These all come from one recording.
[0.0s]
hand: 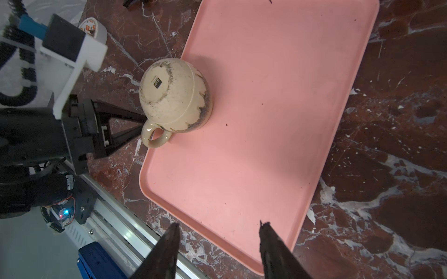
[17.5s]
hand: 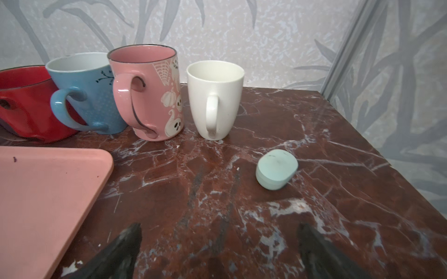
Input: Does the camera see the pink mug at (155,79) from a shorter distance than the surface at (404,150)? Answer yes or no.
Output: Yes
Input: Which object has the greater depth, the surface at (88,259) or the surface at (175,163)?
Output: surface at (175,163)
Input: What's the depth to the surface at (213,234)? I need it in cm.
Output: 16.4
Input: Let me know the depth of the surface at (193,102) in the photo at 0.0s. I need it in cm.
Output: 20.9
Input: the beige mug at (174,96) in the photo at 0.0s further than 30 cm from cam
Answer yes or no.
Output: No
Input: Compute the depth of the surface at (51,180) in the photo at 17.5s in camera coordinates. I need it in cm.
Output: 19.7
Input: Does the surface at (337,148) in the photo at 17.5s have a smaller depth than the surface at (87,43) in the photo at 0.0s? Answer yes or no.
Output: No
